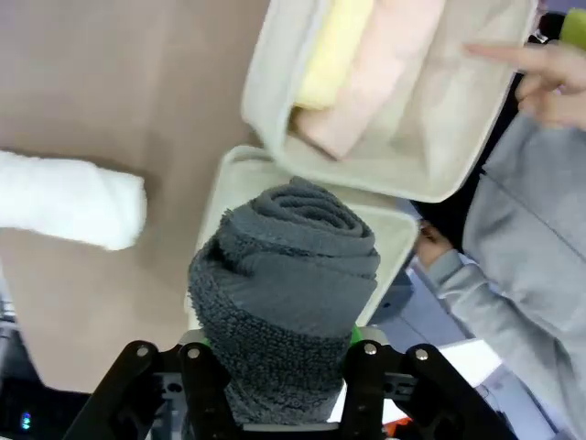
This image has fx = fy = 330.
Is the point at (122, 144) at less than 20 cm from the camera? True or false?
False
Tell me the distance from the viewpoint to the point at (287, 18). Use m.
0.236 m
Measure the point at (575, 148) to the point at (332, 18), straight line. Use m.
0.410 m
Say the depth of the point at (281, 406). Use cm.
11.0 cm
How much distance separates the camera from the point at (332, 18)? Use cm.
24.7 cm
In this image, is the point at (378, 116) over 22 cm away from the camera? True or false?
True
